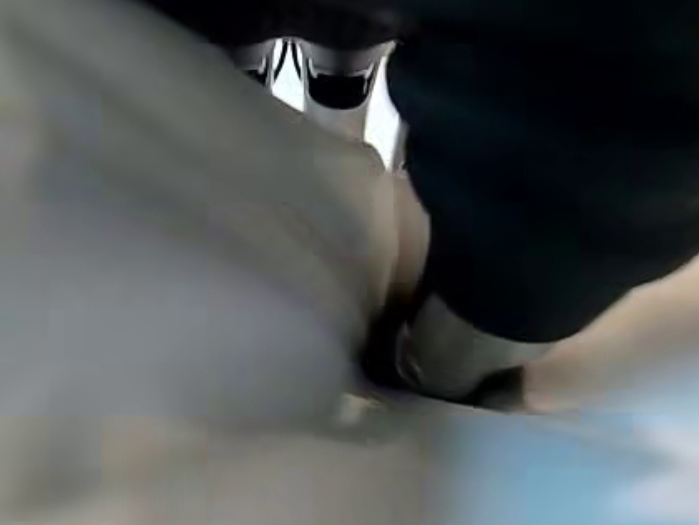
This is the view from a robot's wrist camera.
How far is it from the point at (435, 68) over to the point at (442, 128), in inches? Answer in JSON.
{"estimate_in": 0.4}
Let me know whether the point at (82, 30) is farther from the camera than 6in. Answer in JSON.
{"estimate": false}
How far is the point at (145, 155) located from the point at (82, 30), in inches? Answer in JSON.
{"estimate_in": 0.8}
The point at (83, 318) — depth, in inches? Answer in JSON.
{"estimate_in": 3.4}
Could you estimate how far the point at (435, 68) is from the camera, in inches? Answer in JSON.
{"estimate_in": 3.2}
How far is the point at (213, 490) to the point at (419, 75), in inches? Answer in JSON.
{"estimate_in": 3.3}
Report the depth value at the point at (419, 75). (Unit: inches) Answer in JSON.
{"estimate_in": 3.3}
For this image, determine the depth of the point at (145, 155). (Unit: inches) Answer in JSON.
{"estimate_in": 3.8}
